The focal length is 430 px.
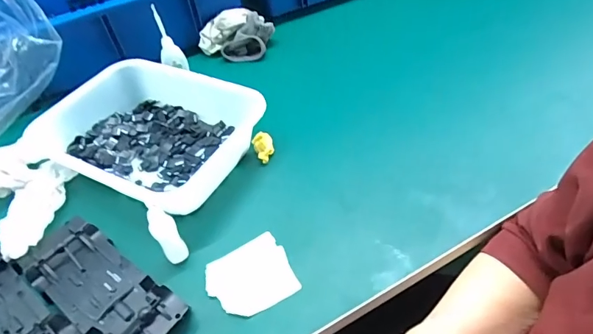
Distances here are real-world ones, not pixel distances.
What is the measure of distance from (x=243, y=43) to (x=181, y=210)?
0.986 ft

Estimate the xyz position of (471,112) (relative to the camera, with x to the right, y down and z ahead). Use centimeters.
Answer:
(41.9, -13.1, 103.2)

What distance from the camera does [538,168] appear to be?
3.556ft

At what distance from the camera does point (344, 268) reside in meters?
0.41

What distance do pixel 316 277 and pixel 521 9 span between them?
0.78 meters

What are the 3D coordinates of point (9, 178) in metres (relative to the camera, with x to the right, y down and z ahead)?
(-0.334, 0.013, 0.501)

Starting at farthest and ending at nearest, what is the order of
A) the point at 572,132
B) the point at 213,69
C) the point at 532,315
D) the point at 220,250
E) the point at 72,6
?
1. the point at 572,132
2. the point at 72,6
3. the point at 213,69
4. the point at 220,250
5. the point at 532,315

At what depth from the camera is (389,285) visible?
15.29 inches

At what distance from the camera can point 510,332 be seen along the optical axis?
1.207 feet

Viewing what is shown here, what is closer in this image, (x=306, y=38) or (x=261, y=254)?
(x=261, y=254)

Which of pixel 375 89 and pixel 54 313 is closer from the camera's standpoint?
pixel 54 313

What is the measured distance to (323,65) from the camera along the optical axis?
918mm

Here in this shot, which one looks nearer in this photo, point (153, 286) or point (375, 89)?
point (153, 286)

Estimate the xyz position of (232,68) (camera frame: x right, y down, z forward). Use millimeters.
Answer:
(-101, -156, 676)

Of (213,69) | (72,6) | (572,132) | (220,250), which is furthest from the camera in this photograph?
(572,132)

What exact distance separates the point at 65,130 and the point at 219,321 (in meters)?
0.32

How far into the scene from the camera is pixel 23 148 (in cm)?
52.0

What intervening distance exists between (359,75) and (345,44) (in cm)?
12.9

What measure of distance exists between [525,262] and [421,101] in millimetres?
722

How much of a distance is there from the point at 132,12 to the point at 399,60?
63.4 centimetres

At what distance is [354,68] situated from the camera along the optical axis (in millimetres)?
969

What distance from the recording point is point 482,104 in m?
1.03

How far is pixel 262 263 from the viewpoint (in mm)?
414
